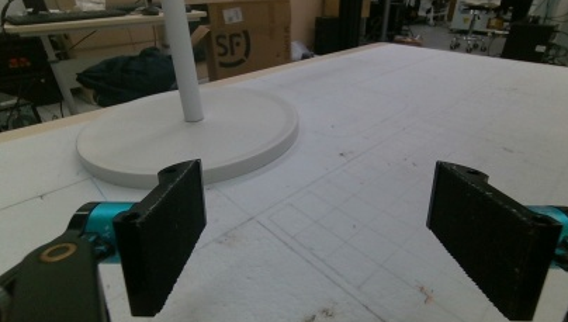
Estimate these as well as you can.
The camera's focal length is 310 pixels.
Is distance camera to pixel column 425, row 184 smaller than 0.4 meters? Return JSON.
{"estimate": true}

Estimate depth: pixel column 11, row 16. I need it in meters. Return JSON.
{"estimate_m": 1.242}

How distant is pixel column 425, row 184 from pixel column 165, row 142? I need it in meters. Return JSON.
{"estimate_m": 0.210}

